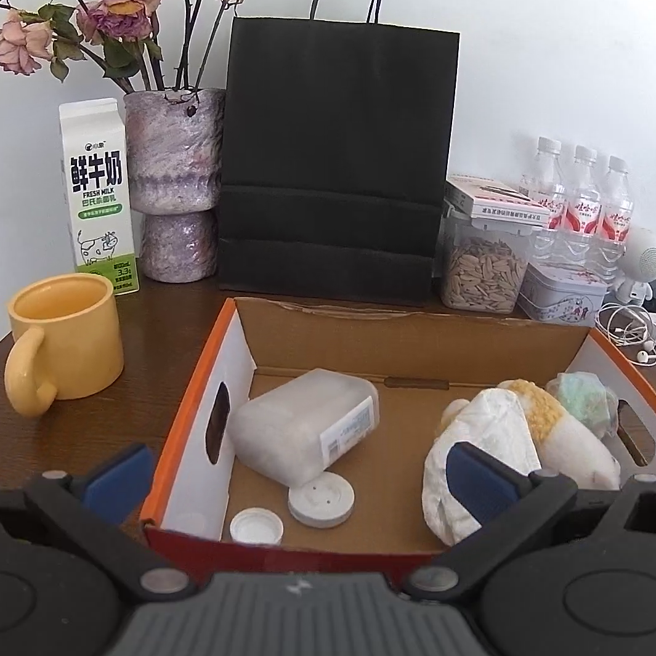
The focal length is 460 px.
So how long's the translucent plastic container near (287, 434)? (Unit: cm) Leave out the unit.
10.1
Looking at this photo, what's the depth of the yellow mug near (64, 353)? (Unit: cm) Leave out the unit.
32.6
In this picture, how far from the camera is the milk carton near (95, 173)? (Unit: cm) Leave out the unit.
44.9
